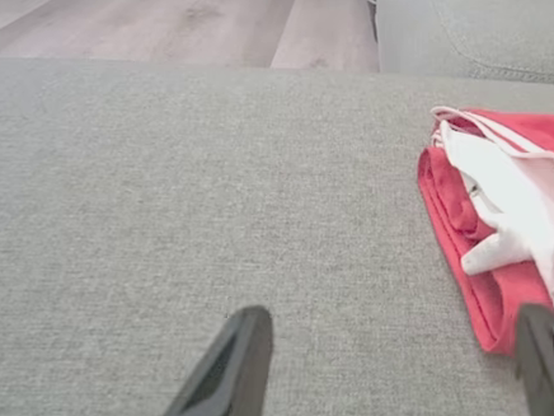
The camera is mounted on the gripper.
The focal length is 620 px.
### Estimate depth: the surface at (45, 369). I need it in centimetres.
19.4cm

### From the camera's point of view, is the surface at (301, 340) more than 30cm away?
nope

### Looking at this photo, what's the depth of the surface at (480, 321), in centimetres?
19.5cm

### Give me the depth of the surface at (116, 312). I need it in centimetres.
21.3cm

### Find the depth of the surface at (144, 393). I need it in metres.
0.184m

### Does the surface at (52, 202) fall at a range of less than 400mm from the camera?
yep

